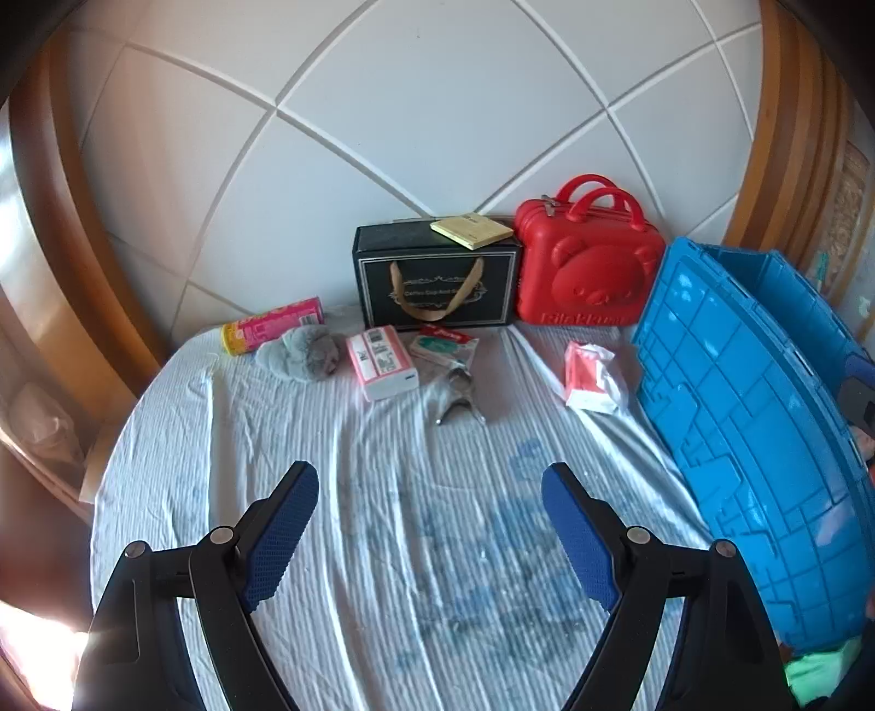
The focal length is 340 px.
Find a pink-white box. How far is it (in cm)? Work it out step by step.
Position in the image: (384, 361)
Endpoints: (355, 372), (408, 353)
Size in the image = sqrt((408 - 355)^2 + (372 - 353)^2) = 56 px
True size: about 8.9 cm
Depth = focal length * true size / size in the image = 340 * 8.9 / 56 = 54.0 cm
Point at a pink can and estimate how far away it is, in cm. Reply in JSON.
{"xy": [272, 325], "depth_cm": 58.9}
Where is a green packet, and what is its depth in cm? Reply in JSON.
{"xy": [444, 344], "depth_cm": 59.5}
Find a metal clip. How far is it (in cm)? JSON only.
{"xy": [458, 396], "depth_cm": 52.1}
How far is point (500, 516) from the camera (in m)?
0.415
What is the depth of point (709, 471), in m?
0.329
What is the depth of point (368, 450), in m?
0.482
